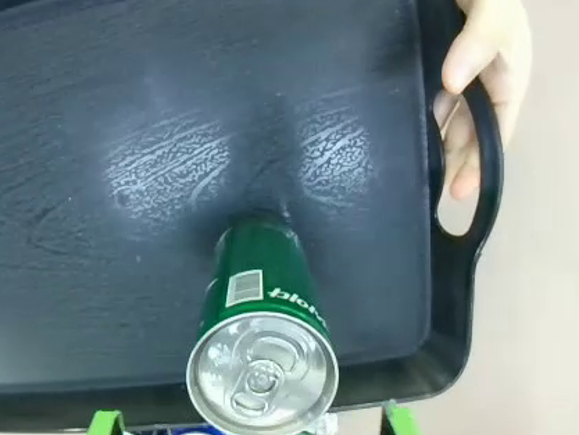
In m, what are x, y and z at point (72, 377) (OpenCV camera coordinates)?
(-0.156, 0.113, 0.328)

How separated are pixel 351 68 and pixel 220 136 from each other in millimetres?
90

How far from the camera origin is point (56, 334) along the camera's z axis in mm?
320

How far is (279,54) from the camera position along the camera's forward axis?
0.962 ft

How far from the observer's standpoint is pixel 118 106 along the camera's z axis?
292 millimetres

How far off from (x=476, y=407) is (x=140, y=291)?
414 millimetres

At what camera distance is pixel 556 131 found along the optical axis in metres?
0.47

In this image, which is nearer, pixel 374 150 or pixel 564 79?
pixel 374 150

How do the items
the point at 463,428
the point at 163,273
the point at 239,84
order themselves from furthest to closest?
the point at 463,428 → the point at 163,273 → the point at 239,84

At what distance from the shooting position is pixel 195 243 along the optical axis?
0.31 meters

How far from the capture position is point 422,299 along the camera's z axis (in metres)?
0.33

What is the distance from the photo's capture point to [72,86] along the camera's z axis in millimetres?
287

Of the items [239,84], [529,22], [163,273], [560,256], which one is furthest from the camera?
[560,256]

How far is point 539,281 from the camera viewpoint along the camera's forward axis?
499 mm

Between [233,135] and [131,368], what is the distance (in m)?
0.17

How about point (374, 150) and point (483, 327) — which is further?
point (483, 327)

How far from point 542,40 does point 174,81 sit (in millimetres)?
370

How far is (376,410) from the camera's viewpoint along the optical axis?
52.3cm

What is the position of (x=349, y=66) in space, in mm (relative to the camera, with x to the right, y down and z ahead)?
(36, -92, 297)

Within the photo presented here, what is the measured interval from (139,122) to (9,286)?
0.479 ft

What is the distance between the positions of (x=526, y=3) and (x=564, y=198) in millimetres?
204

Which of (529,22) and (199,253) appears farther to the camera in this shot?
(529,22)

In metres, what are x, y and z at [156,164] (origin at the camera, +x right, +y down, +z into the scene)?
(-0.081, -0.033, 0.302)
